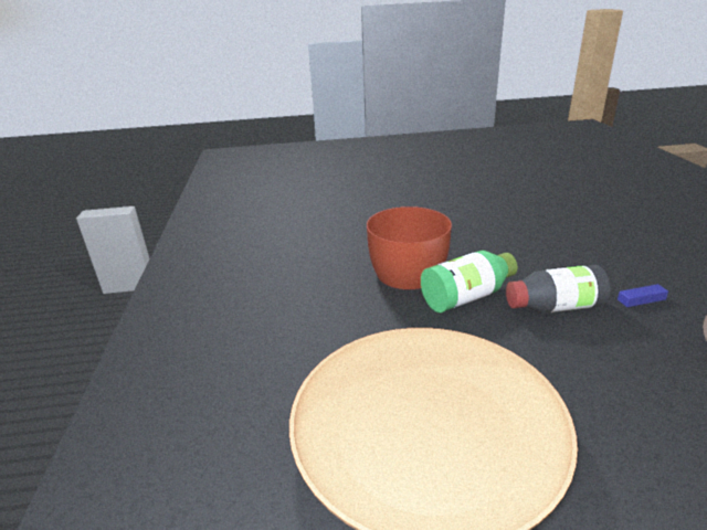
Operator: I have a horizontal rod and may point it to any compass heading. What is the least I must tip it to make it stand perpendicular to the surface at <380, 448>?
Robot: 90 degrees.
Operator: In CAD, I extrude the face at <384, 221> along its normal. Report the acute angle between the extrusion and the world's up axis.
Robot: 89 degrees.
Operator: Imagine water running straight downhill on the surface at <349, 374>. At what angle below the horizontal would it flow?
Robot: 24 degrees.
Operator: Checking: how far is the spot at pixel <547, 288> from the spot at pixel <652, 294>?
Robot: 137 millimeters.
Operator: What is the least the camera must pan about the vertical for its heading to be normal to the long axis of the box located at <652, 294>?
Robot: 13 degrees.
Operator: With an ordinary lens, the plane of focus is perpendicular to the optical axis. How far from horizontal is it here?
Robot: 60 degrees.
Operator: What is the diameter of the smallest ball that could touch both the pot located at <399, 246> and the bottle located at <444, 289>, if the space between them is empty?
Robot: 9 millimeters.
